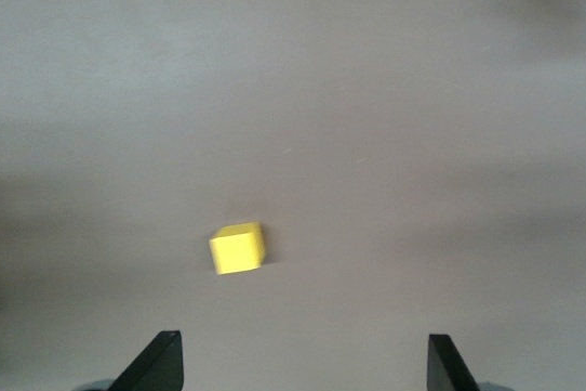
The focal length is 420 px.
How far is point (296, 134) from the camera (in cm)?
54.8
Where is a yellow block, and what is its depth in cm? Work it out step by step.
Location: (237, 245)
Opposite edges: (233, 226), (241, 270)
Apparent span = sqrt((241 - 233)^2 + (270 - 226)^2) = 45 px
True span ≈ 5.9 cm
Depth = focal length * true span / apparent span = 420 * 5.9 / 45 = 55.1 cm
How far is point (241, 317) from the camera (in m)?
0.614
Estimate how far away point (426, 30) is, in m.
0.517
